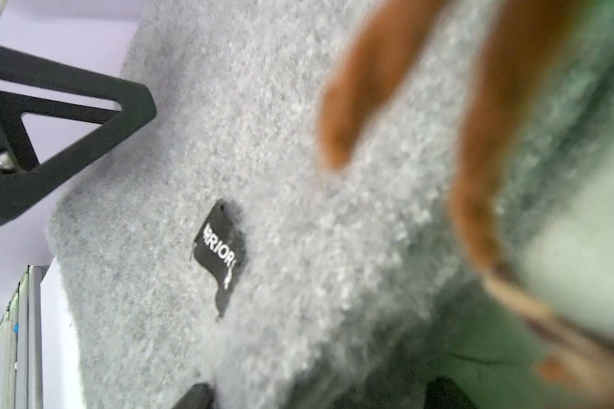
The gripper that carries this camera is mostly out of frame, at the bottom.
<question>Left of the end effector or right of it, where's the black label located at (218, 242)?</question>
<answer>left</answer>
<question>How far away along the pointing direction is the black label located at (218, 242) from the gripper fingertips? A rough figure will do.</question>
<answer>5 centimetres</answer>
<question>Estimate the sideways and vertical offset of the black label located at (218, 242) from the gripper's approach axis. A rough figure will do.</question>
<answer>left 4 centimetres, then up 2 centimetres</answer>
